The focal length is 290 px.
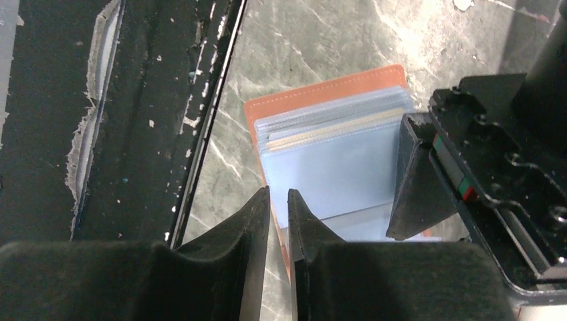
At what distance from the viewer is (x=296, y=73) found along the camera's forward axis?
18.7 centimetres

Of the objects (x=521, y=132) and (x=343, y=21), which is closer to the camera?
(x=521, y=132)

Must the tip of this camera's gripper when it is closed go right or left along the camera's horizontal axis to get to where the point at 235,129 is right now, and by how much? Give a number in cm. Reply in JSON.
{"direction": "left", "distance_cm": 3.0}

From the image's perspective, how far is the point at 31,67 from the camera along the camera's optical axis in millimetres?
174

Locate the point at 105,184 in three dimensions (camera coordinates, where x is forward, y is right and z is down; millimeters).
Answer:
(193, -123, 17)

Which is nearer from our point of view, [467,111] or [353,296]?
[353,296]

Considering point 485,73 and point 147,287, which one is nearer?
point 147,287

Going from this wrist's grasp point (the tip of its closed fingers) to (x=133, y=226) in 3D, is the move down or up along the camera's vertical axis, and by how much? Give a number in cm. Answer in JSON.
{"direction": "down", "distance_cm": 2.8}

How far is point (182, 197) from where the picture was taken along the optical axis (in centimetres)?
19.8

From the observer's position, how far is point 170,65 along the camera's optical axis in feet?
0.60

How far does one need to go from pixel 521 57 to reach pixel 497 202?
164 millimetres

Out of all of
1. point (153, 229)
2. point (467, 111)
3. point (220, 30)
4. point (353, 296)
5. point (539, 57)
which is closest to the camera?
point (353, 296)

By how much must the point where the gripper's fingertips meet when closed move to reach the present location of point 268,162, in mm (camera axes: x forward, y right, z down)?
(21, -6, -17)

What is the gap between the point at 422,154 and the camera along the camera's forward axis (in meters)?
0.13

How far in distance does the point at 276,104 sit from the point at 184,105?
60mm

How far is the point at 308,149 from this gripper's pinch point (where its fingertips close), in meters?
0.04

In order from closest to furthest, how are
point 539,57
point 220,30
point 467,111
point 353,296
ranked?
point 353,296 → point 539,57 → point 467,111 → point 220,30

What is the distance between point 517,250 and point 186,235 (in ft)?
0.61

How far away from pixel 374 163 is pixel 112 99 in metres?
0.17

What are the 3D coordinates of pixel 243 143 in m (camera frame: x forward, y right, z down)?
(0.193, -0.030, -0.010)

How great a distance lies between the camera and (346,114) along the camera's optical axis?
0.17m

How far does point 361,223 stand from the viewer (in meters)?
0.19

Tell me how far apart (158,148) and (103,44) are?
70 millimetres

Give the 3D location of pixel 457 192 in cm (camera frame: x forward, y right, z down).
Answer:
(10.2, 5.9, 1.2)

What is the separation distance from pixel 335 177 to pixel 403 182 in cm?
4.2

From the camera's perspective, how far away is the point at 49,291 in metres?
0.03

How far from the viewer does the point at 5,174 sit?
18.5 centimetres
